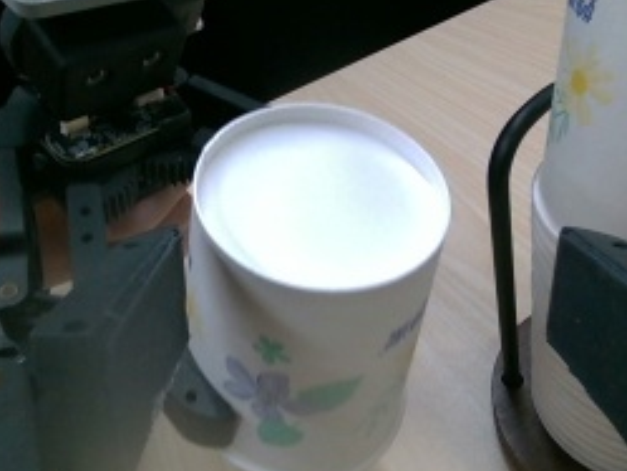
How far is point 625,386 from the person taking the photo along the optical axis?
0.076 metres

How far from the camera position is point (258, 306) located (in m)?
0.102

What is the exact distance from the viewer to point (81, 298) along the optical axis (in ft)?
0.236

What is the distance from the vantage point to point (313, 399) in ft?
0.388

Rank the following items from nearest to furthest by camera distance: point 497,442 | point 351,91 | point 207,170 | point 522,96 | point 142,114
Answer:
point 207,170 → point 142,114 → point 497,442 → point 522,96 → point 351,91

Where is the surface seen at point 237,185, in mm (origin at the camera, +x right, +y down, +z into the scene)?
(-15, -10, 113)

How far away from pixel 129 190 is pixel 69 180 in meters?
0.019

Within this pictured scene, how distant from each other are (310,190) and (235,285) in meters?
0.026

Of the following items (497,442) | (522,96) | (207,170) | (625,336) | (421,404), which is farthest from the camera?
(522,96)

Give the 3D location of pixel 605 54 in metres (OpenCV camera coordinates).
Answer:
(0.061, -0.038, 0.112)

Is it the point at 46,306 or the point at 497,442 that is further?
the point at 497,442

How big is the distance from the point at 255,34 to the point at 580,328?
0.604 meters

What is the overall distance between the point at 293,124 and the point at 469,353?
0.561 ft

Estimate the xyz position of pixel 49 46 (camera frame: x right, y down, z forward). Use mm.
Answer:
(-71, -51, 147)

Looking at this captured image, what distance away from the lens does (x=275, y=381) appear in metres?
0.116

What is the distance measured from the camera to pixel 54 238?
0.181m

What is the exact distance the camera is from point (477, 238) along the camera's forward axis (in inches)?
12.10

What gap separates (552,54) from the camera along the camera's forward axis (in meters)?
0.435

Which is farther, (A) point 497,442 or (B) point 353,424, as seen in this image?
(A) point 497,442

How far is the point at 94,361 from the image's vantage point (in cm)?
6.4

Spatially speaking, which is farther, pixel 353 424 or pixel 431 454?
pixel 431 454

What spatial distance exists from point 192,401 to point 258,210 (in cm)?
5.3

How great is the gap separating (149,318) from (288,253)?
34 millimetres
